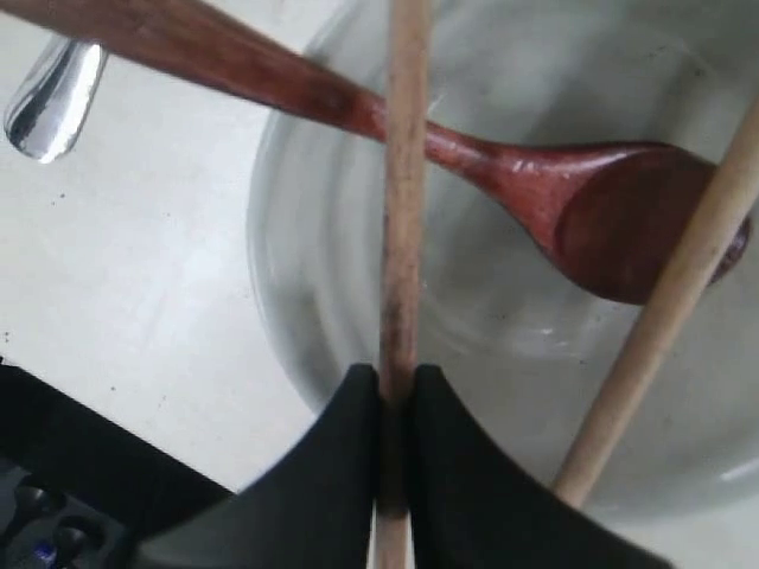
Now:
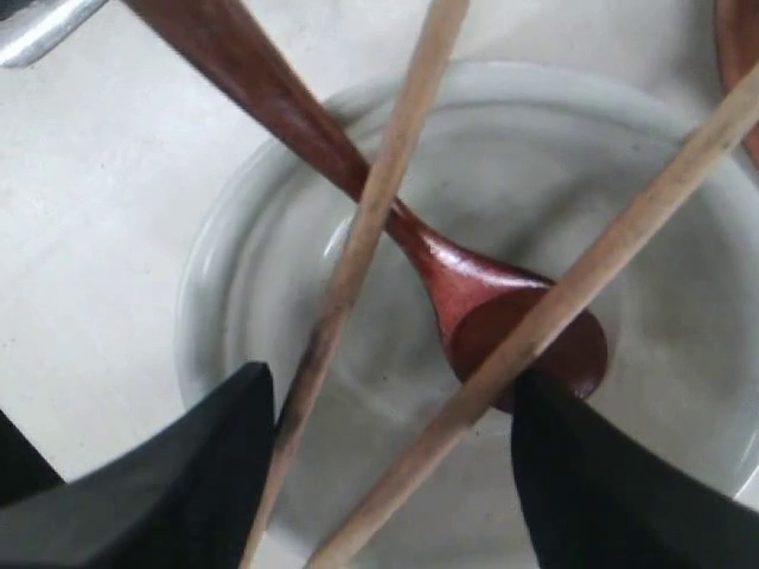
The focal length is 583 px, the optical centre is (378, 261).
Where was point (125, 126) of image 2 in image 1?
[169, 169]
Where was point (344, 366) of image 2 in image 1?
[459, 317]
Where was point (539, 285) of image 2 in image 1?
[631, 152]
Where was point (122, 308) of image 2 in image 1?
[238, 336]
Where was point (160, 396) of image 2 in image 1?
[304, 404]
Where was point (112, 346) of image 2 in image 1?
[244, 374]
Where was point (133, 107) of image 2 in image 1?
[169, 149]
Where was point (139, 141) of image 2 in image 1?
[187, 178]
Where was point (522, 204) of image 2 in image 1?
[578, 75]
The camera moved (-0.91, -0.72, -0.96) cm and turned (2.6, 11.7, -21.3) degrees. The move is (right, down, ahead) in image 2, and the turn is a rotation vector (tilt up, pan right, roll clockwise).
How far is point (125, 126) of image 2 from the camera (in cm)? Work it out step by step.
Same point in image 1: (169, 169)
Lens distortion: small
With the camera's turn undone = (169, 169) rotated by (-2.6, -11.7, 21.3) degrees = (77, 90)
Parallax in x = 77 - 125 = -48 px
Pixels from centre = 77 - 378 = -301 px
Depth = (focal length * move right - pixels from centre * move ahead) / parallax = (583 * (-0.91) - (-301) * (-0.96)) / (-48) = (-530.53 - 288.96) / (-48) = -819.49 / (-48) = 17.1 cm
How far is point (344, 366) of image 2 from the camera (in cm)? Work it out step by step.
Same point in image 1: (459, 317)
Lens distortion: small
With the camera's turn undone = (459, 317) rotated by (-2.6, -11.7, 21.3) degrees = (311, 347)
Parallax in x = 311 - 344 = -33 px
Pixels from centre = 311 - 378 = -67 px
Depth = (focal length * move right - pixels from centre * move ahead) / parallax = (583 * (-0.91) - (-67) * (-0.96)) / (-33) = (-530.53 - 64.32) / (-33) = -594.85 / (-33) = 18.0 cm
